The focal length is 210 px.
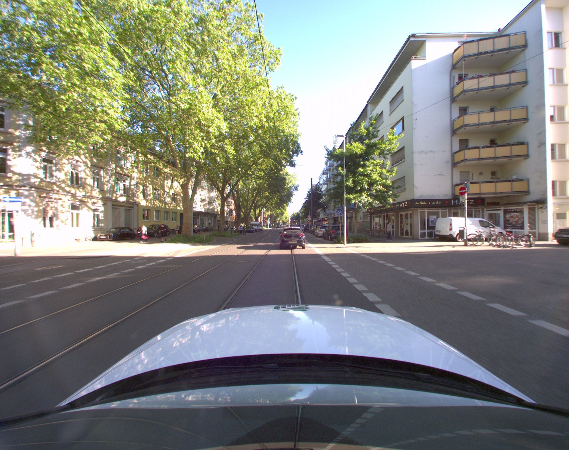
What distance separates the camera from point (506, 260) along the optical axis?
314 inches

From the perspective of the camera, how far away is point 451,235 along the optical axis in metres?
15.8

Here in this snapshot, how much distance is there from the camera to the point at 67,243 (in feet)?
66.6

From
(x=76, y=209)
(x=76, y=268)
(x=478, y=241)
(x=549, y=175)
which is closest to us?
(x=76, y=268)

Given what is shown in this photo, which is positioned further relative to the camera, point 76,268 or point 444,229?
point 444,229

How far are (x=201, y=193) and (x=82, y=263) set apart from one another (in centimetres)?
4655

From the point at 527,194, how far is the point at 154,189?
43.6 meters

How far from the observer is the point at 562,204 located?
15635 mm

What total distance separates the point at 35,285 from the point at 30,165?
19.0m

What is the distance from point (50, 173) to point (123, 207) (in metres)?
8.26

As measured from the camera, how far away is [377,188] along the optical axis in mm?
17582

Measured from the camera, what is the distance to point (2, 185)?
16.5 m

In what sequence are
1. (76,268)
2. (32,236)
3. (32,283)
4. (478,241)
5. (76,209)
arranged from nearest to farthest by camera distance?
(32,283), (76,268), (478,241), (32,236), (76,209)

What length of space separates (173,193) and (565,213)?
158 feet

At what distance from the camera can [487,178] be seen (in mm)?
18146

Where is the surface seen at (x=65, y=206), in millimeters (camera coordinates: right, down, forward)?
(-21256, -1649, 20275)

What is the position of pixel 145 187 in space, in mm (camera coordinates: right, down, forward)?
(-21393, -5410, 31797)

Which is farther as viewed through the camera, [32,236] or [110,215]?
[110,215]

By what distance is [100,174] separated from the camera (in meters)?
24.1

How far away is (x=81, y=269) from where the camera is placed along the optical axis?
28.9 ft

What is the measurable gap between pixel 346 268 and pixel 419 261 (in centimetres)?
312

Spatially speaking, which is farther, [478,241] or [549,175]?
[549,175]

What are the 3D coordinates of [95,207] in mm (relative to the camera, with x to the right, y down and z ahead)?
(-21430, -1768, 23639)
